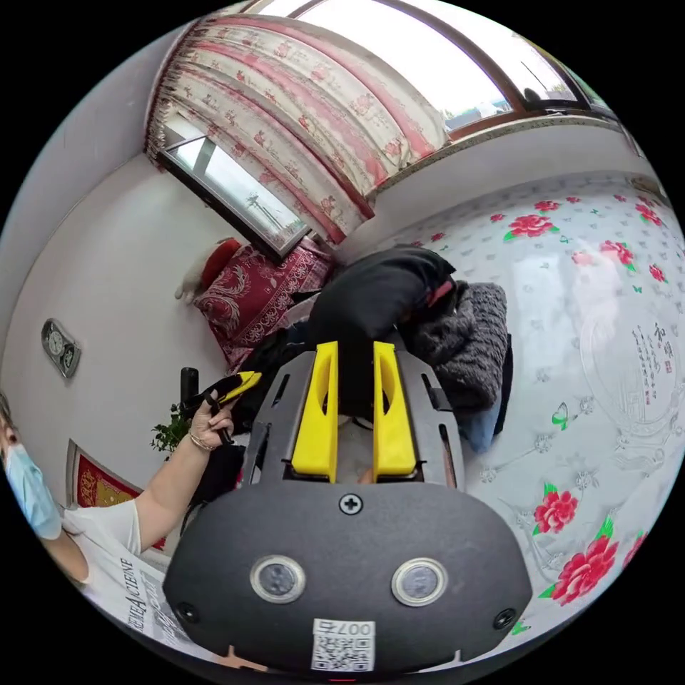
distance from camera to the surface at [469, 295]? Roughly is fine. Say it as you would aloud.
four hundred thirty-five millimetres
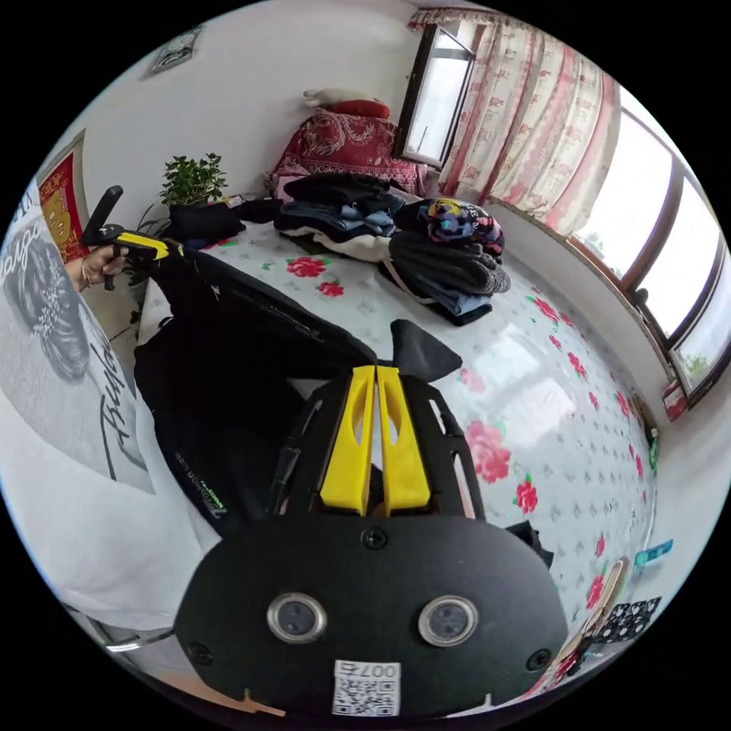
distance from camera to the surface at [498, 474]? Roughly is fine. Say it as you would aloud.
four hundred fifty-nine millimetres
